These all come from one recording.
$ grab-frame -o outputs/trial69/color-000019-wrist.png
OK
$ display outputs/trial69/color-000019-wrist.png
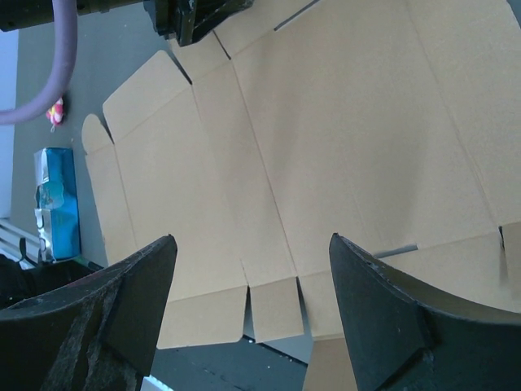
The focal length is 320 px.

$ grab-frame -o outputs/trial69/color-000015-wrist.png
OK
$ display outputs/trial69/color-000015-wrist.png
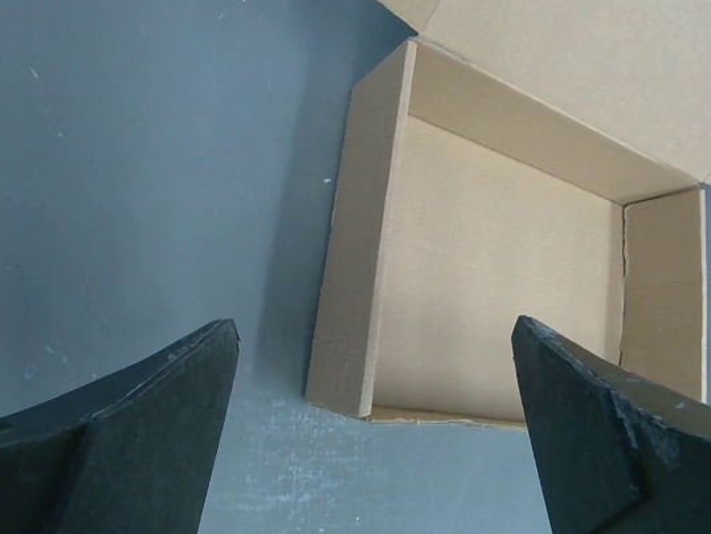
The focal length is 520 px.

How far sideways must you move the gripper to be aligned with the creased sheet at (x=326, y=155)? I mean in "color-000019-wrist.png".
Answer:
right by 6.9 cm
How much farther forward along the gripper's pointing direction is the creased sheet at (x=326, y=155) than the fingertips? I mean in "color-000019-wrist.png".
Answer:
~15.5 cm
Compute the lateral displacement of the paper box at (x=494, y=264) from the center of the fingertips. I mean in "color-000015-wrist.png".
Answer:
right by 8.0 cm
